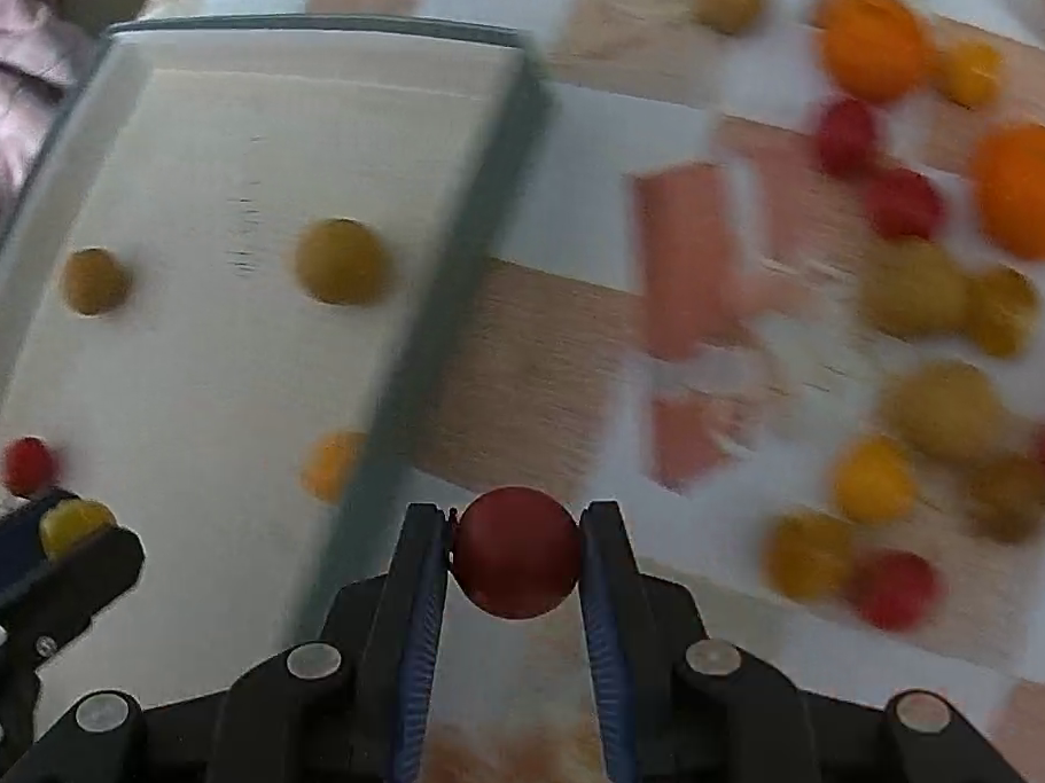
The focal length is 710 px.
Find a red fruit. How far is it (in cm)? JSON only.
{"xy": [517, 550], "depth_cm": 11.6}
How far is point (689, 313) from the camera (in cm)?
18.8
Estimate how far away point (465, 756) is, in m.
0.169
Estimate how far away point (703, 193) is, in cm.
19.7
